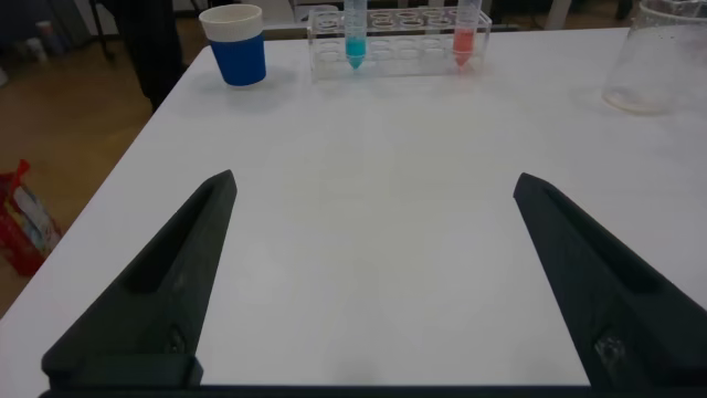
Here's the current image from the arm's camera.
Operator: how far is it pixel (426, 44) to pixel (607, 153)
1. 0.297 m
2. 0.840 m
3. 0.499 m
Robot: 1.
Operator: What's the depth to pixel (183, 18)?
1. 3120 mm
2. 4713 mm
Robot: 1.
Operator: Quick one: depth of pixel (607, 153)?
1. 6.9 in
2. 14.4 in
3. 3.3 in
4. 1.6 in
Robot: 2.
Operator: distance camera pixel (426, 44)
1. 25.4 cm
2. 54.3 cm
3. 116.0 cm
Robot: 2.
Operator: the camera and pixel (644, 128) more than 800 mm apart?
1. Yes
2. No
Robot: 2.
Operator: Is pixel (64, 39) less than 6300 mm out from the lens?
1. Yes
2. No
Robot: 1.
